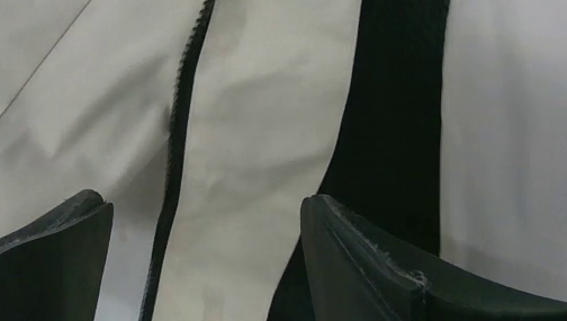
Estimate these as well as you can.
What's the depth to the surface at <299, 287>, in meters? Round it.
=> 0.24 meters
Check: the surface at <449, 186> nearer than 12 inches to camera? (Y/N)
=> Y
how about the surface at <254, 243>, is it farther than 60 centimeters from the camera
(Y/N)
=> N
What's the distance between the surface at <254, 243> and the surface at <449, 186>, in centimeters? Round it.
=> 10 centimeters
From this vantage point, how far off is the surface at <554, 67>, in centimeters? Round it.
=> 18 centimeters
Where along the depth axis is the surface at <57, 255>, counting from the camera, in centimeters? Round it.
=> 10 centimeters
